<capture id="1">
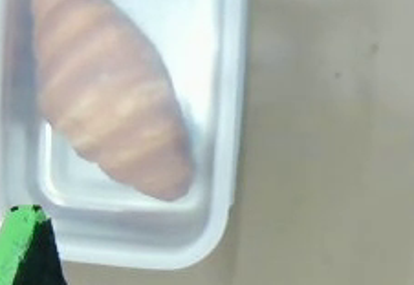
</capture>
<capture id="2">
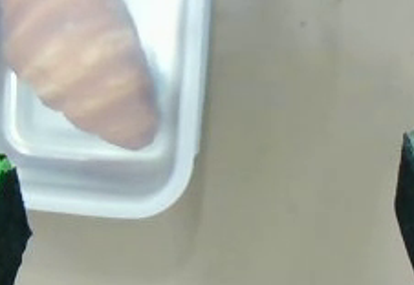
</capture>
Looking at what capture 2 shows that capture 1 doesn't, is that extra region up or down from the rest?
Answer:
Down
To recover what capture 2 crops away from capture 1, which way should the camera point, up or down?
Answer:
Up
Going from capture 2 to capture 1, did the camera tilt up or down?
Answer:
Up
